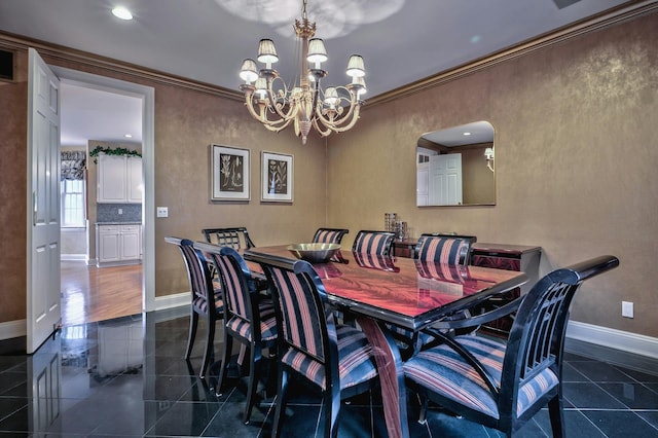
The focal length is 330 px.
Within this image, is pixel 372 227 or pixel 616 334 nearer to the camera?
pixel 616 334

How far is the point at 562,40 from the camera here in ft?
9.45

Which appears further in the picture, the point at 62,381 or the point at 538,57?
the point at 538,57

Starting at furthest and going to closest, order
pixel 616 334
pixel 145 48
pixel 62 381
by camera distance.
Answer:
1. pixel 145 48
2. pixel 616 334
3. pixel 62 381

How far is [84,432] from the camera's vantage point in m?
1.68

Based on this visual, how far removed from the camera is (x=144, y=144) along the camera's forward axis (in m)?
3.67

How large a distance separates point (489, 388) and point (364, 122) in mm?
4052

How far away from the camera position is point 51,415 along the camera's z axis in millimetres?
1812

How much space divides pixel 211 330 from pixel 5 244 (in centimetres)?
232

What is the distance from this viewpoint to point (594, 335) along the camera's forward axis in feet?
9.04

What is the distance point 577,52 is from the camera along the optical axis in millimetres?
2828

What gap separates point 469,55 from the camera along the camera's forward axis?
10.7 feet

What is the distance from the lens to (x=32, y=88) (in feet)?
8.48

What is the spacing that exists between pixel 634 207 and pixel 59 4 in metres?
4.66

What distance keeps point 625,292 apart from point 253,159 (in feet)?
13.5

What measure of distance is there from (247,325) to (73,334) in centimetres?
222

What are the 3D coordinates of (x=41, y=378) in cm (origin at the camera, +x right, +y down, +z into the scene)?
(-193, 107, 220)

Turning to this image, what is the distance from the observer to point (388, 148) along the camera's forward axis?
4.41m

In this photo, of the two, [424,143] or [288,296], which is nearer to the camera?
[288,296]

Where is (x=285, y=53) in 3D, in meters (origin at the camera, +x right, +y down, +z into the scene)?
(-0.43, -1.63, 3.24)

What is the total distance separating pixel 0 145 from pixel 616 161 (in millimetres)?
5228

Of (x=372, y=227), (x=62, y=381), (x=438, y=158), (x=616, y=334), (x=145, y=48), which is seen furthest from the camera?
(x=372, y=227)

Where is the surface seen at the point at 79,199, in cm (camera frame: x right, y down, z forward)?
(-582, -44, 767)
